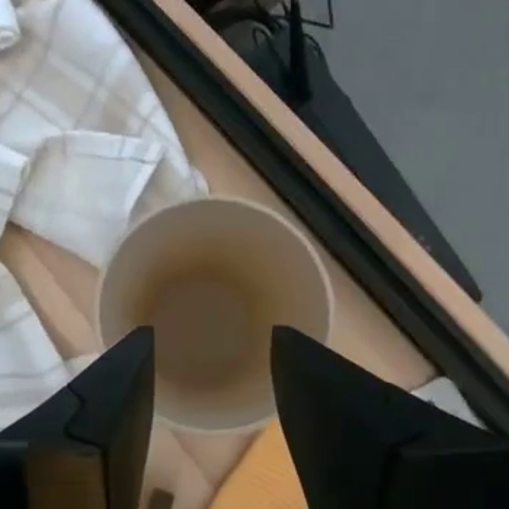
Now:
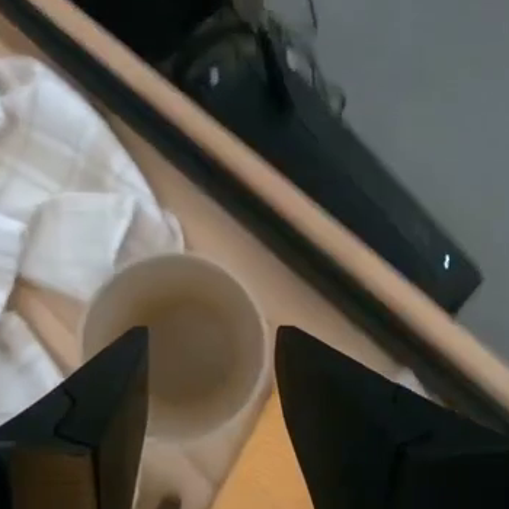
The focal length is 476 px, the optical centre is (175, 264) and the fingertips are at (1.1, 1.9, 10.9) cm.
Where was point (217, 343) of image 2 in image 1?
[238, 321]
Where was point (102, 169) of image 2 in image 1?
[126, 108]
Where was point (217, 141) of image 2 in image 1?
[262, 99]
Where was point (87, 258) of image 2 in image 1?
[97, 208]
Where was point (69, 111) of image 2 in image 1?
[95, 35]
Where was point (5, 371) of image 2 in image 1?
out of view
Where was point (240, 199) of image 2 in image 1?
[280, 164]
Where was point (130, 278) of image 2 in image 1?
[146, 234]
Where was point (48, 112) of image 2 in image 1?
[70, 33]
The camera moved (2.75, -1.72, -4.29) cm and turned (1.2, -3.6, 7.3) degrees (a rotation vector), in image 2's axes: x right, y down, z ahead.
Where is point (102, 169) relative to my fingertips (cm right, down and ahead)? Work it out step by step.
In image 1: (126, 108)
Lens distortion: small
Corrected for the turn = (126, 108) rotated by (-1.2, 3.6, -7.3) degrees = (138, 125)
Disparity in y = 125 − 169 = -44 px
Pixels from centre = 125 − 264 = -139 px
Depth = (focal length × move down − pixels from centre × move ahead) / disparity = (476 × (-1.72) − (-139) × (-4.29)) / (-44) = (-818.72 − 596.31) / (-44) = -1415.03 / (-44) = 32.2 cm
Right of the camera = (x − centre x) × depth / focal length = (102 − 175) × 32.2 / 476 = -4.9 cm
Down from the camera = (y − centre y) × depth / focal length = (169 − 264) × 32.2 / 476 = -6.4 cm
Offset = (right, down, depth) − fingertips = (-4.9, -6.4, 32.2) − (1.1, 1.9, 10.9) = (-6.0, -8.3, 21.3) cm
If I closed now, would that point be between the fingertips? no
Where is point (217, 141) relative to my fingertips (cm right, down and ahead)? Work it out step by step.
In image 1: (262, 99)
Lens distortion: small
Corrected for the turn = (262, 99) rotated by (-1.2, 3.6, -7.3) degrees = (271, 97)
Disparity in x = 271 − 217 = 54 px
Pixels from centre = 271 − 175 = 96 px
Depth = (focal length × move right − pixels from centre × move ahead) / disparity = (476 × 2.75 − 96 × (-4.29)) / 54 = (1309 − (-411.84)) / 54 = 1720.84 / 54 = 31.9 cm
Right of the camera = (x − centre x) × depth / focal length = (217 − 175) × 31.9 / 476 = 2.8 cm
Down from the camera = (y − centre y) × depth / focal length = (141 − 264) × 31.9 / 476 = -8.2 cm
Offset = (right, down, depth) − fingertips = (2.8, -8.2, 31.9) − (1.1, 1.9, 10.9) = (1.7, -10.1, 21.0) cm
If I closed now, would that point be between the fingertips? no
